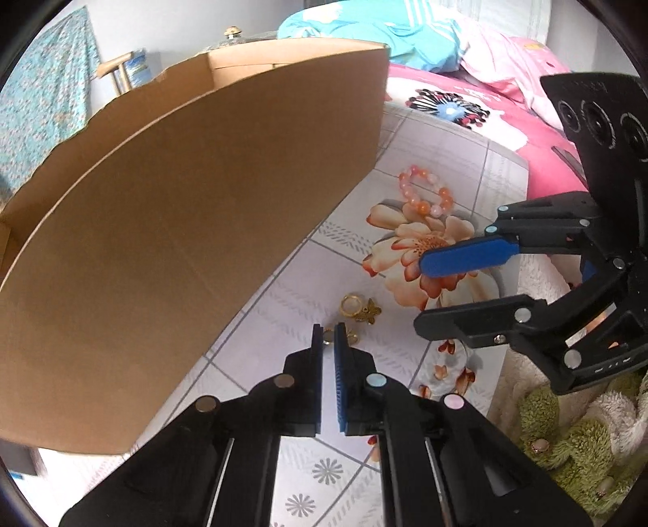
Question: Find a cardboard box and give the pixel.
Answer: (203, 203)

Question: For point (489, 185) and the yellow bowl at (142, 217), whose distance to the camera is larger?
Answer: no yellow bowl visible

